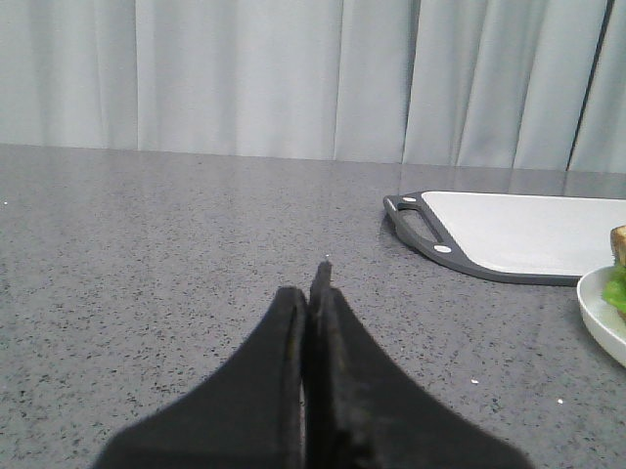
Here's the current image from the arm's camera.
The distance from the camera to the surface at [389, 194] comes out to 61.5 cm.
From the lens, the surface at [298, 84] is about 74.3 cm away.
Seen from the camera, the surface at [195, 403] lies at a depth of 6.8 cm.
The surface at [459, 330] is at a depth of 31.7 cm.
